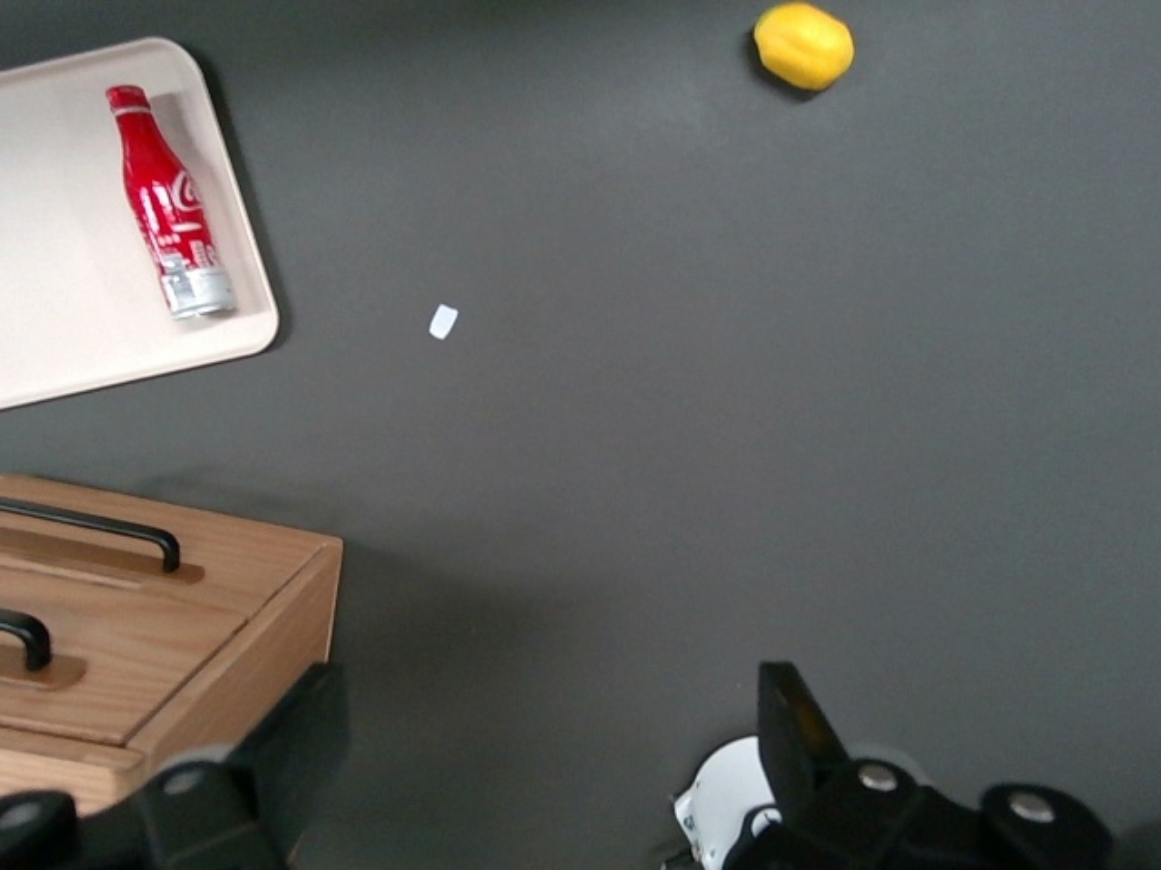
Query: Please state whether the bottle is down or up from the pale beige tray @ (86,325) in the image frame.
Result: up
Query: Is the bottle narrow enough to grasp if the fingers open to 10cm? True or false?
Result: true
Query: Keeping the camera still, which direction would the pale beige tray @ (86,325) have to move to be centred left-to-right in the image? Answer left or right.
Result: right
